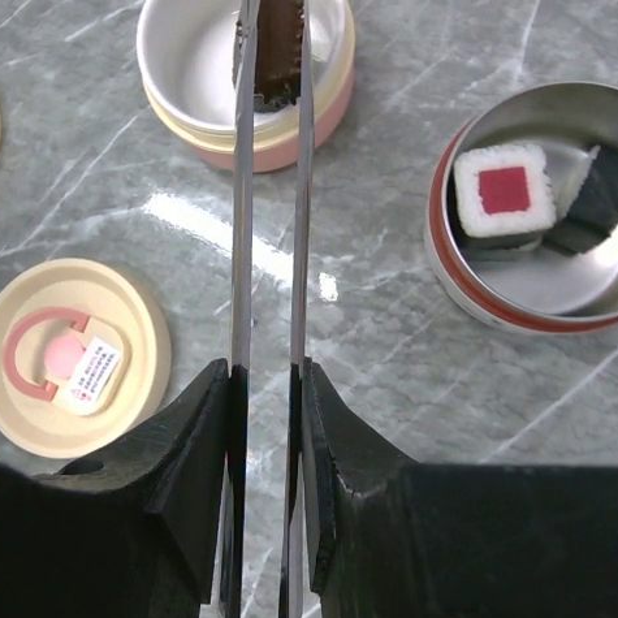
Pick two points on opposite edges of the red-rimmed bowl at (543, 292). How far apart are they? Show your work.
Physical size ~ 11.2 cm
Edge pixels: (557, 83), (557, 332)
Apparent size = 332 - 83 = 249 px
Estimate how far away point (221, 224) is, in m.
0.307
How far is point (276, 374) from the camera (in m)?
0.291
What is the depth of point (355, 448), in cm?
8.4
